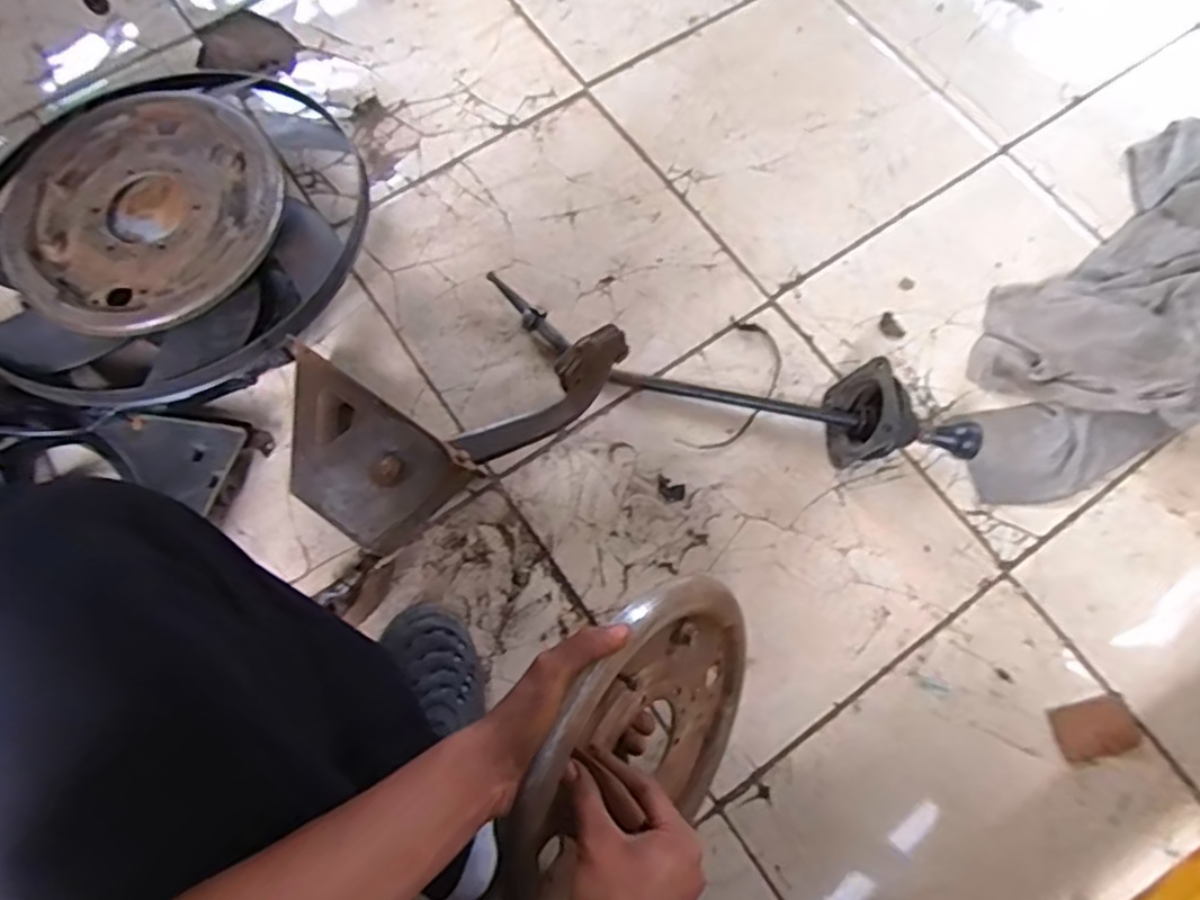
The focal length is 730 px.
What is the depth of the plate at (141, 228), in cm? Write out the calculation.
Edge pixels: (0, 213), (281, 213)
Real span: about 30.7 cm
Span in pixels = 281 - 0 = 281 px
Depth = focal length * real span / span in pixels = 730 * 30.7 / 281 = 79.8 cm
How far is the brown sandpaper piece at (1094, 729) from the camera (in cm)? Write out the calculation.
Edge pixels: (1054, 739), (1135, 717)
Real span: about 8.6 cm
Span in pixels = sqrt((1135 - 1054)^2 + (739 - 717)^2) = 84 px
Depth = focal length * real span / span in pixels = 730 * 8.6 / 84 = 74.7 cm
